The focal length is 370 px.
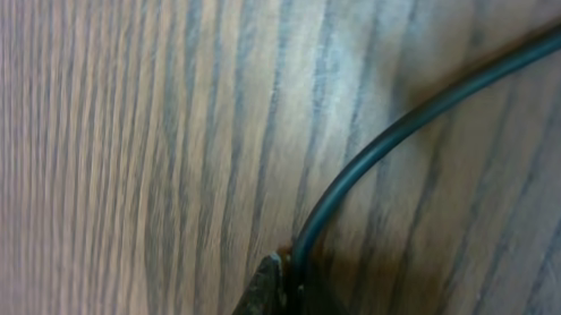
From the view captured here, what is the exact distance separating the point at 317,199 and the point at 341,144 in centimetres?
1.6

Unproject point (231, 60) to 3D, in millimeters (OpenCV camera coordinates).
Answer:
(-12, -25, 93)

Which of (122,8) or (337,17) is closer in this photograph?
(337,17)

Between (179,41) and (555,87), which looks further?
(179,41)

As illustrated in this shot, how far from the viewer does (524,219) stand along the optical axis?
75mm

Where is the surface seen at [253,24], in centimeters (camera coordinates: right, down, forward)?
(-0.7, -3.3, 8.9)

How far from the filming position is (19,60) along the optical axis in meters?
0.123

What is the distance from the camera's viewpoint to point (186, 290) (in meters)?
0.115

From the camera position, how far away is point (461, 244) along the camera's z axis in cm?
8.1

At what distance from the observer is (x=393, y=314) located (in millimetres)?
91

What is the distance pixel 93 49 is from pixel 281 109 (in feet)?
0.203

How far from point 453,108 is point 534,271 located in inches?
1.54

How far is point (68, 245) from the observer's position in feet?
0.431

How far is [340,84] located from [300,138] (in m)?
0.016

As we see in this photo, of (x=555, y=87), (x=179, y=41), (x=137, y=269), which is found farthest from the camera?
(x=137, y=269)

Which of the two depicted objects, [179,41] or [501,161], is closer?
[501,161]

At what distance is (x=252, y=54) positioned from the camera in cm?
9.1

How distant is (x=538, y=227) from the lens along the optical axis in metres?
0.074

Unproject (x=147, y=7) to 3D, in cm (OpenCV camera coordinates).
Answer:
(-3.6, -4.1, 10.0)

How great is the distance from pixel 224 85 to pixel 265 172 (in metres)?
0.025

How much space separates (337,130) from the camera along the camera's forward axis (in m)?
0.087

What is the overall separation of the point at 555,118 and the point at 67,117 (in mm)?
132

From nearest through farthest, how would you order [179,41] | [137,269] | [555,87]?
[555,87]
[179,41]
[137,269]
